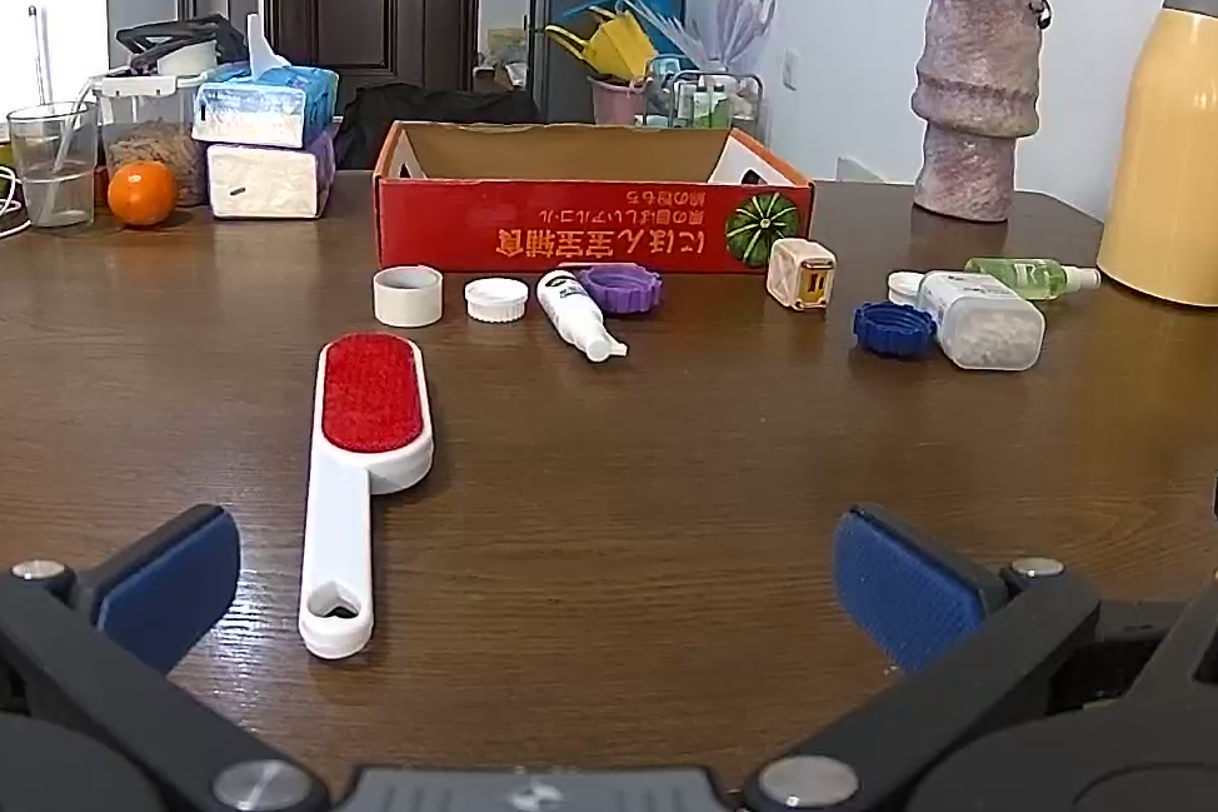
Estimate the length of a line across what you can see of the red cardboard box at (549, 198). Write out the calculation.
True size ≈ 32.2 cm
Edge pixels: (375, 197), (810, 200)
Size in the image = √((810 - 375)² + (200 - 197)²) = 435 px
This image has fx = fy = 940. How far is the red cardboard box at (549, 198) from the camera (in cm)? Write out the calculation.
Depth = focal length · true size / size in the image = 940 · 32.2 / 435 = 69.6 cm
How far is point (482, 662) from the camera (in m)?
0.312
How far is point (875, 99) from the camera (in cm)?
171.0
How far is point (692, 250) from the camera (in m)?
0.693
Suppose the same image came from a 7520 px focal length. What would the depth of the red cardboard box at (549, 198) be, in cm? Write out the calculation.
Depth = focal length · true size / size in the image = 7520 · 32.2 / 435 = 556.7 cm
